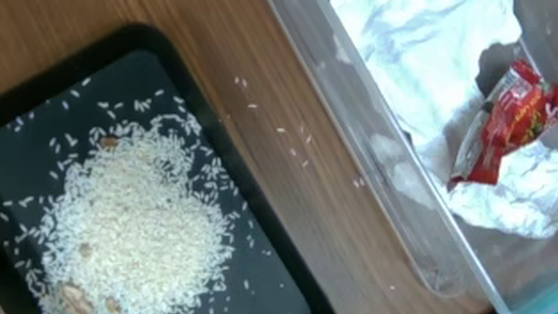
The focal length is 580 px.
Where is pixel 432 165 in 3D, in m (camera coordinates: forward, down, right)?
(0.444, 0.006, 0.116)

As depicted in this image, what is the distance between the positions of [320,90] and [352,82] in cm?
4.4

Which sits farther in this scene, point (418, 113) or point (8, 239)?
point (418, 113)

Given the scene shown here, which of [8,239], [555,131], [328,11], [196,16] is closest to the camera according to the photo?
[328,11]

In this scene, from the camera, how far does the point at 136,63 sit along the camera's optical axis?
0.426 metres

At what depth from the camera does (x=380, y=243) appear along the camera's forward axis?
0.461 meters

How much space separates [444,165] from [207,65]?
196 mm

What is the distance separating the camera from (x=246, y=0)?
0.447 meters

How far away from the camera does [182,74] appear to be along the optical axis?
0.431 m

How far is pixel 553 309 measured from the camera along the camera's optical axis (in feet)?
1.204

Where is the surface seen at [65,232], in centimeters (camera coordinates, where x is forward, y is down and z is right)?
(41.1, 5.4, -15.4)

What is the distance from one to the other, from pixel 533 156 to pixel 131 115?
1.035 feet

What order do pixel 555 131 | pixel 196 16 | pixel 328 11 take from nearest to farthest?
pixel 328 11 → pixel 196 16 → pixel 555 131

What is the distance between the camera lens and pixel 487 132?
433mm

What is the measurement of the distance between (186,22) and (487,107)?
24.0 cm

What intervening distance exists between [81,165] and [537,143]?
35.5cm

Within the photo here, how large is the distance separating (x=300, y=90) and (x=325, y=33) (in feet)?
0.186

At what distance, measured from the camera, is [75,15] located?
16.56 inches

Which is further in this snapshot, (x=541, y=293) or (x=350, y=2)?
(x=350, y=2)

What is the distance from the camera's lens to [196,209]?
431 millimetres

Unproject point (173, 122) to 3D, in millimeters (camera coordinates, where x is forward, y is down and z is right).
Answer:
(430, -26, -79)

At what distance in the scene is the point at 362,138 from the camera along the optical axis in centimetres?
45.1
